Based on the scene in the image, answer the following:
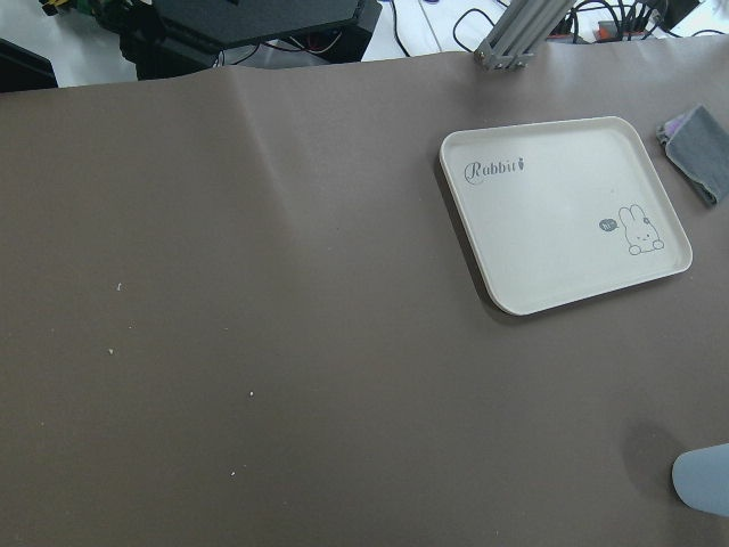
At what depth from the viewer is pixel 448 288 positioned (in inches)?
21.56

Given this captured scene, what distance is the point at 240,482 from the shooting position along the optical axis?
1.405ft

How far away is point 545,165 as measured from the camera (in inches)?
25.39

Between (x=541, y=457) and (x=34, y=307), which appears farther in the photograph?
(x=541, y=457)

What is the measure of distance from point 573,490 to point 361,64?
0.507m

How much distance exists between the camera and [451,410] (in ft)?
1.657

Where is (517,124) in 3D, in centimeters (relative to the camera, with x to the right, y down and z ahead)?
(18.9, -18.8, 65.7)

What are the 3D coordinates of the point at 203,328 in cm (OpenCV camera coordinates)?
(-14.0, 4.5, 45.9)

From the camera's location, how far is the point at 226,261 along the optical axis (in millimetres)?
484

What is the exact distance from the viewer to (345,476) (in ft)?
1.493

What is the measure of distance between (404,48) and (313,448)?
59.7 cm

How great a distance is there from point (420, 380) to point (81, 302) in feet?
0.999

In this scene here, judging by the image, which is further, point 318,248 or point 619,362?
point 619,362

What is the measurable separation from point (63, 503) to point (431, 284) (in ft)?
1.197

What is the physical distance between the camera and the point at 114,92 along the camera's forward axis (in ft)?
1.650

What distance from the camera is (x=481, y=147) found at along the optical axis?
0.622m

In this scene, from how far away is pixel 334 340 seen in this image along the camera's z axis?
1.613 feet

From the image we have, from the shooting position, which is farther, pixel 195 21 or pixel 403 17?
pixel 403 17

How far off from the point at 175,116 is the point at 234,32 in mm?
121

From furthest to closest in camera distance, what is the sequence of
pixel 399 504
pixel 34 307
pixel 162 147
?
pixel 162 147 > pixel 399 504 > pixel 34 307

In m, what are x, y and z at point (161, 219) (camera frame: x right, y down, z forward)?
(-0.184, -0.052, 0.478)

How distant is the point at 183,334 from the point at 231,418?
82 mm

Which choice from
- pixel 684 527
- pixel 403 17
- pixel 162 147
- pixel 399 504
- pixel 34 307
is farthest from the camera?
pixel 403 17
